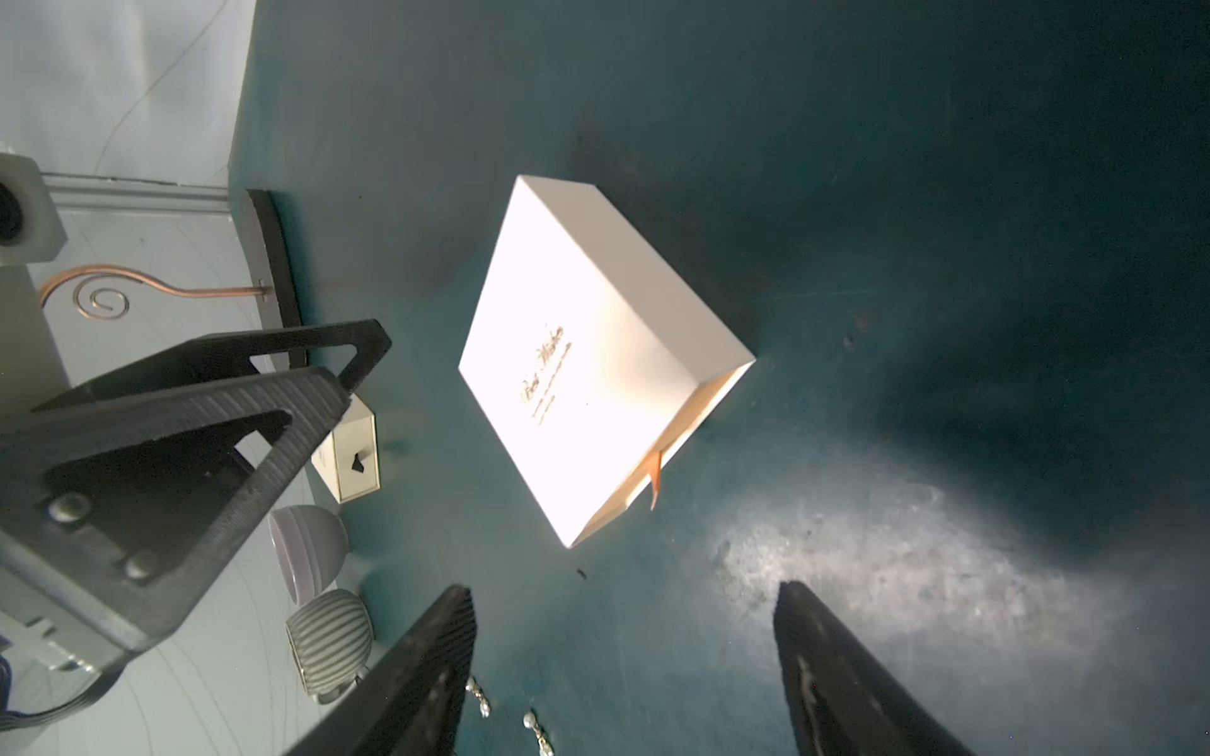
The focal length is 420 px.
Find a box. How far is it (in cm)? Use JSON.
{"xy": [602, 360], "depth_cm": 13.0}
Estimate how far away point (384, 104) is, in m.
0.28
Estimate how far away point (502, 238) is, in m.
0.15
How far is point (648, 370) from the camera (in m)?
0.12
